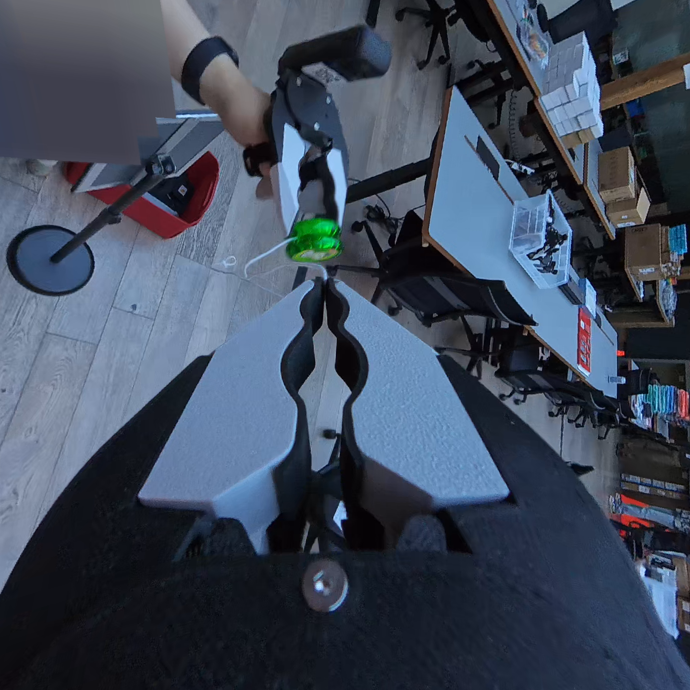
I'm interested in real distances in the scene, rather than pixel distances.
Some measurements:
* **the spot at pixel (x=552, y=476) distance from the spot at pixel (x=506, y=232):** 2.22 meters
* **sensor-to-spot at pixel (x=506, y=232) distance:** 2.04 meters
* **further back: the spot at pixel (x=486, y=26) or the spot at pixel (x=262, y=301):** the spot at pixel (x=486, y=26)
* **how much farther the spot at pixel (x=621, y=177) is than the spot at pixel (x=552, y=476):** 3.72 meters
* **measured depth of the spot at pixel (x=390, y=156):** 2.68 meters
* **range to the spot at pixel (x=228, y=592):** 0.05 meters
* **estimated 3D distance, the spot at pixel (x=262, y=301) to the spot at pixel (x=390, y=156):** 1.55 meters
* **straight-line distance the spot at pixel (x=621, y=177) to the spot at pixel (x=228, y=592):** 4.94 meters
